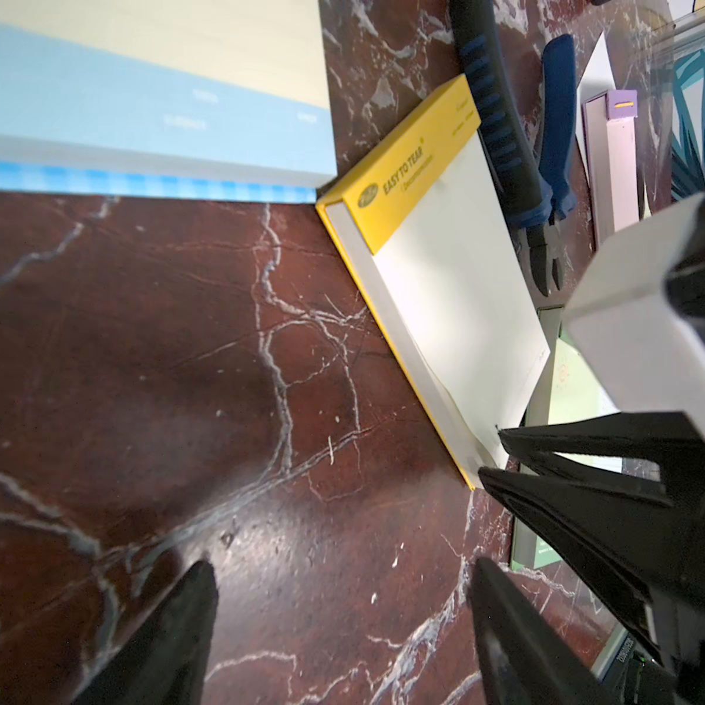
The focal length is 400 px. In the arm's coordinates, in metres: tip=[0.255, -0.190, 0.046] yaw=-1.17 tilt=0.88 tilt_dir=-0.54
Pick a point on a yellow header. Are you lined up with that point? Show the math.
Yellow header: pixel (383, 187)
Going straight down, the gripper lands at: (265, 531)
Error right in the image ≈ 0.037 m
Error up in the image ≈ 0.102 m
Image right, in the arm's axes = (cos(yaw), sin(yaw)) = (cos(-1.17), sin(-1.17)) = (0.390, -0.921)
Image up, in the arm's axes = (-sin(yaw), cos(yaw)) = (0.921, 0.390)
Move = error right × image right + error up × image up = 0.037 × (0.390, -0.921) + 0.102 × (0.921, 0.390) = (0.108, 0.006) m
Goal = tip + move = (0.255, -0.190) + (0.108, 0.006) = (0.363, -0.184) m
Distance to move = √(0.108² + 0.006²) = 0.108 m
Lined up (within 0.02 m)? 0.108 ≥ 0.02, so no
